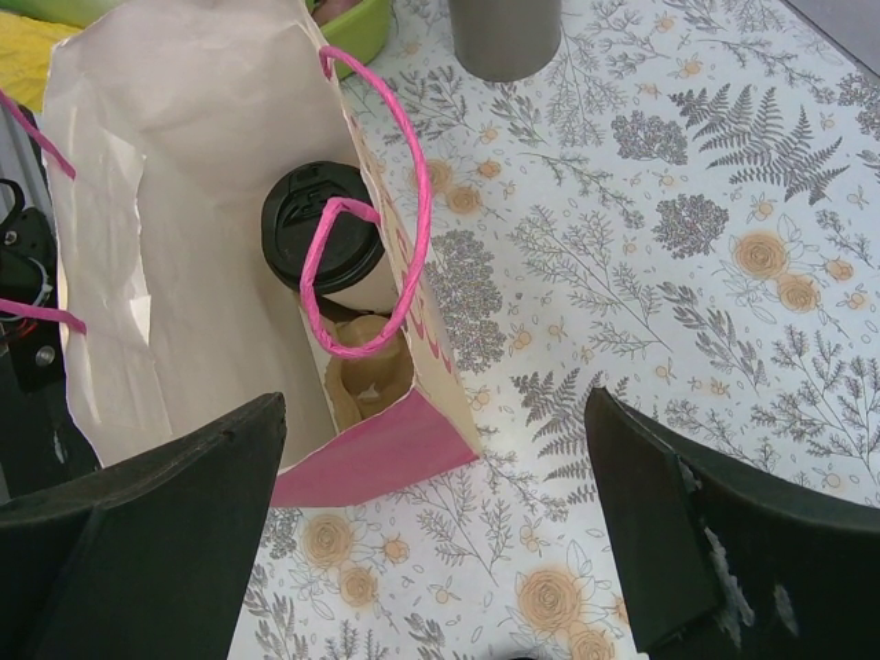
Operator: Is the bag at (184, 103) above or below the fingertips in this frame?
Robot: Above.
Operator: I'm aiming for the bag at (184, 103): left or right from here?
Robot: left
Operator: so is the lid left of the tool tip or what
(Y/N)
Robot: Y.
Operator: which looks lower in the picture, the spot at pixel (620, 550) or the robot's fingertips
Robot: The spot at pixel (620, 550).
